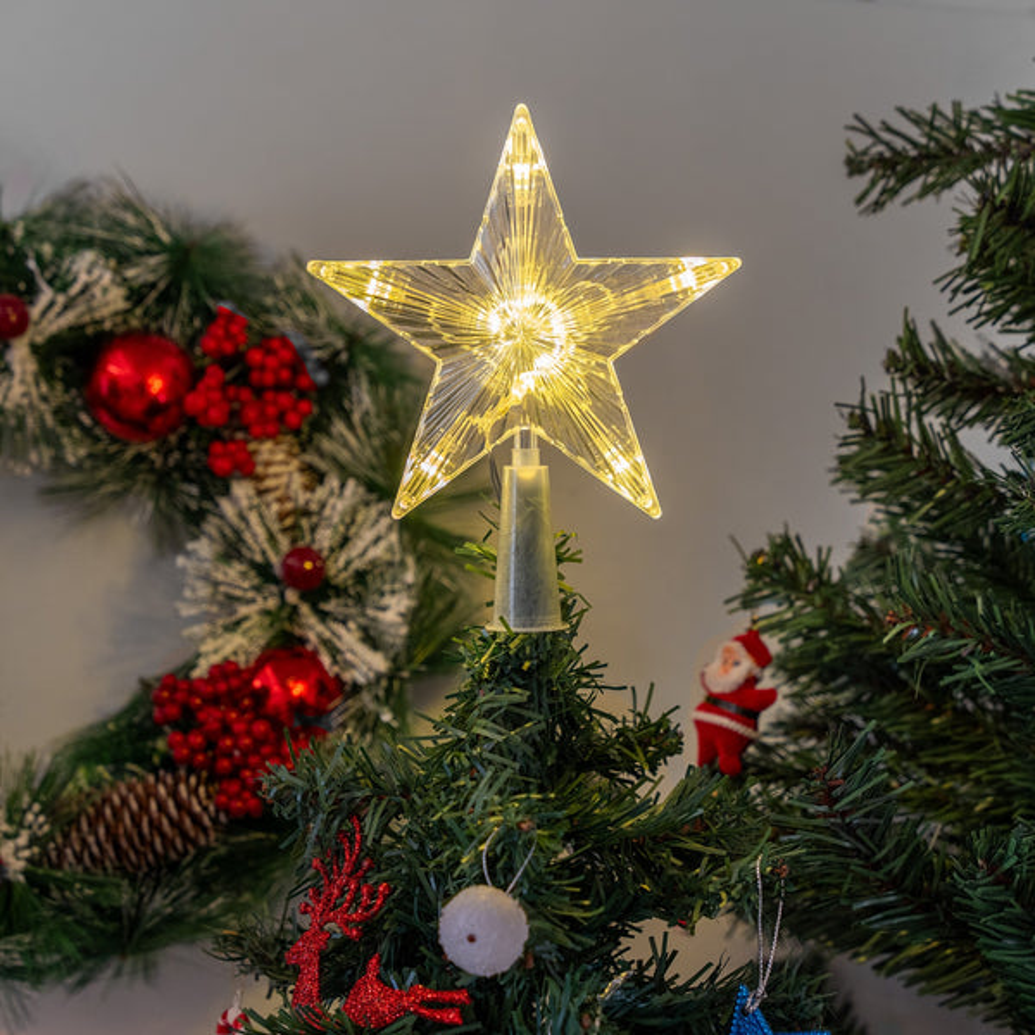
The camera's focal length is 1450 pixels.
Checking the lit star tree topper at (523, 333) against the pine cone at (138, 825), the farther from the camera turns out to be the pine cone.
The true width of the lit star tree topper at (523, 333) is 5.9 inches.
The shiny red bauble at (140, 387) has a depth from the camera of 26.1 inches.
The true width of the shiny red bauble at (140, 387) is 1.7 inches.
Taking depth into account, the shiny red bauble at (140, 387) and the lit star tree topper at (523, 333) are 9.2 inches apart.
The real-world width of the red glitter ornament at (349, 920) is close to 2.2 inches.
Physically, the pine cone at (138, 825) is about 3.1 inches in length.
